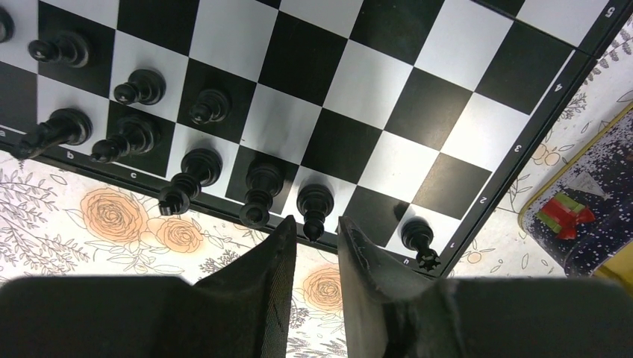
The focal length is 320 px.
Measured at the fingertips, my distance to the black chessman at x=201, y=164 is 6.2 cm.
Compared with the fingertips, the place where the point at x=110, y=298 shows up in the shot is lower.
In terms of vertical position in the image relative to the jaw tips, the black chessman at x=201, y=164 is further up.
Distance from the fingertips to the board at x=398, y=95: 7.0 cm.
